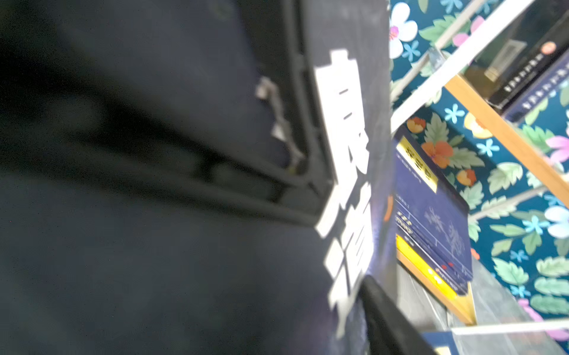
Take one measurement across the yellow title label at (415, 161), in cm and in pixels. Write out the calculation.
Physical size: about 9.1 cm
Opposite edges: (399, 141), (436, 187)
Apparent size = sqrt((436 - 399)^2 + (187 - 141)^2) = 59 px
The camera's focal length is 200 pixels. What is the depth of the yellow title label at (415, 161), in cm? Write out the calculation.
Distance from the camera = focal length * physical size / apparent size = 200 * 9.1 / 59 = 30.8 cm
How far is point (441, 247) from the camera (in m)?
0.260
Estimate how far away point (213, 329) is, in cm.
3.8
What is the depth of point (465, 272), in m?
0.260
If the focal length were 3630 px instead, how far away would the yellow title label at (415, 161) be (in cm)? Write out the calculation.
Distance from the camera = focal length * physical size / apparent size = 3630 * 9.1 / 59 = 559.9 cm
